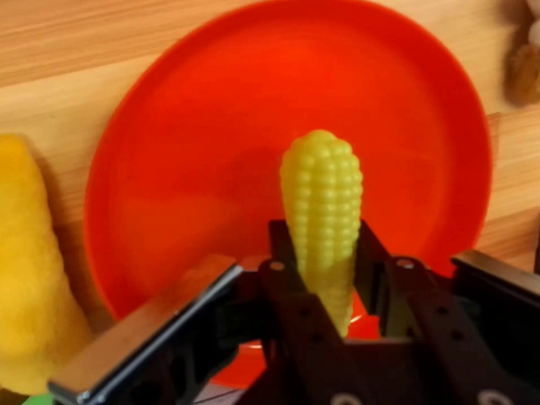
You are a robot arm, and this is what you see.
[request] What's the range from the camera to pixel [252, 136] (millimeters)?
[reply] 197 millimeters
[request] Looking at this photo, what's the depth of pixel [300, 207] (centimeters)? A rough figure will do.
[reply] 15 centimeters
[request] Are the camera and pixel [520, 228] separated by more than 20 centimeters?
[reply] Yes
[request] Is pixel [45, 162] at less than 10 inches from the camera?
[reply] Yes
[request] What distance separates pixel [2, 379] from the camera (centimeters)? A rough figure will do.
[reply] 17 centimeters
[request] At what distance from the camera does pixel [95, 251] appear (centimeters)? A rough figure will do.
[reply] 19 centimeters
